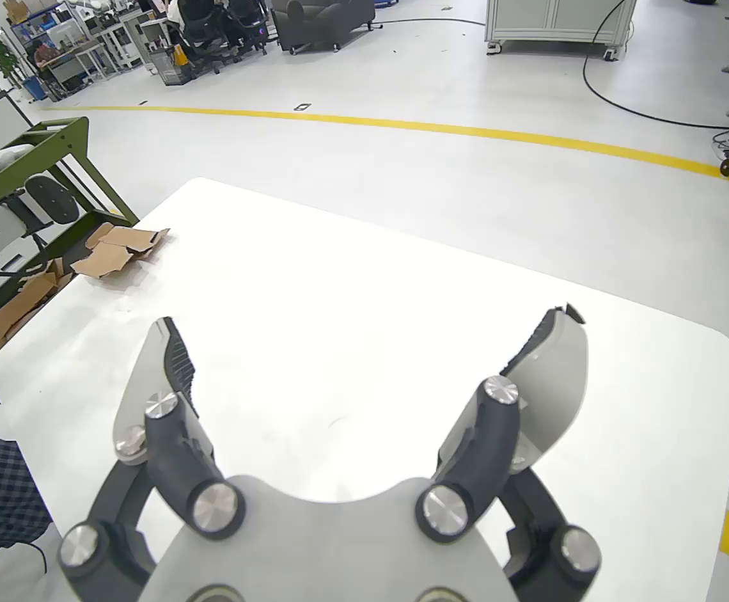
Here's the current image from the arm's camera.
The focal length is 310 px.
(1) Compute the depth of the point at column 303, row 93 in camera coordinates. [cm]
Solution: Around 223.9 centimetres
(2) which of the carton at column 121, row 251 and the floor at column 456, row 184 does the camera see from farther away
Solution: The floor
(3) Is the point at column 91, row 591 less than 2 centimetres from the camera? Reply YES or NO.
Solution: NO
(4) Range to the point at column 664, row 392? [cm]
Solution: Around 30.6 centimetres
(5) Which is more close to camera, the point at column 320, row 380 or the point at column 407, row 89?
Solution: The point at column 320, row 380
(6) From where this photo was taken, how far away is the point at column 453, row 223? [cm]
Solution: Around 128.4 centimetres
(7) Camera-to-point at column 418, row 492 range? [cm]
Solution: Around 6.1 centimetres
